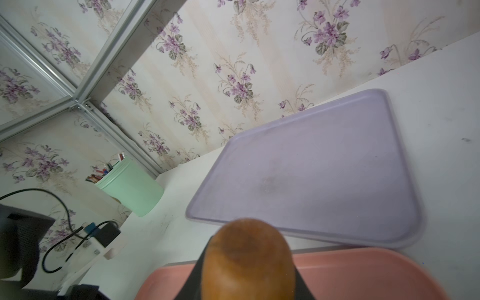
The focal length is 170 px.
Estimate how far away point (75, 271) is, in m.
0.23
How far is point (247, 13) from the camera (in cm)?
37.7
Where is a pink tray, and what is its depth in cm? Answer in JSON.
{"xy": [365, 273], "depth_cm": 15.0}
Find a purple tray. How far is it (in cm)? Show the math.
Position in the image: (312, 173)
Endpoints: (207, 222), (405, 162)
Apparent span = sqrt((405 - 207)**2 + (222 - 162)**2) = 207 px
Real span ~ 30.5 cm
Distance from the camera = focal length * real span / apparent span = 170 * 30.5 / 207 = 25.0 cm
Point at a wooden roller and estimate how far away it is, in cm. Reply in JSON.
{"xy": [249, 268], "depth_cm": 5.8}
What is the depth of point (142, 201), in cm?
50.7
